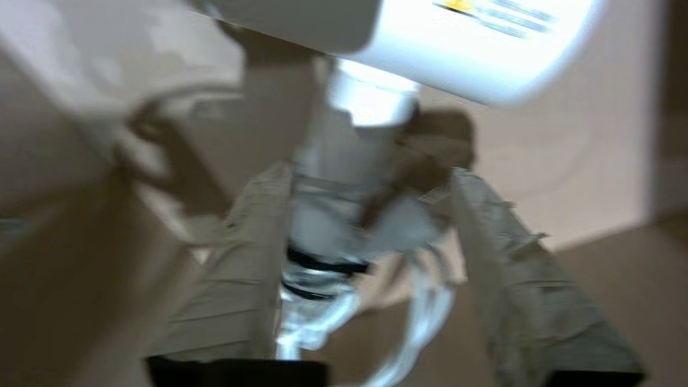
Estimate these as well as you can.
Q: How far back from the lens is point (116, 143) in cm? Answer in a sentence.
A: The depth at point (116, 143) is 20.5cm.
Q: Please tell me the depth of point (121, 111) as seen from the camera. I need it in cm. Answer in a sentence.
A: The depth at point (121, 111) is 19.5cm.
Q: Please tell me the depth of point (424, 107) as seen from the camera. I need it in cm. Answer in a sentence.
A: Relative to the camera, point (424, 107) sits at a depth of 19.9cm.
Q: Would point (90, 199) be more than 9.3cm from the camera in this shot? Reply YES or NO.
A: YES
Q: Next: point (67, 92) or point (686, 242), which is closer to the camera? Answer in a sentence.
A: Between point (67, 92) and point (686, 242), the one closer to the camera is point (67, 92).
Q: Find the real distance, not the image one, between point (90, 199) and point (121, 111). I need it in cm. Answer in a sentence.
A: The real-world distance between point (90, 199) and point (121, 111) is approximately 4.9cm.
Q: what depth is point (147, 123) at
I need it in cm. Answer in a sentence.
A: The distance between the camera and point (147, 123) comes out to 20.0cm.
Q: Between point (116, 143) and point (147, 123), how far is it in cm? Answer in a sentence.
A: The direct distance between point (147, 123) and point (116, 143) works out to 2.2cm.
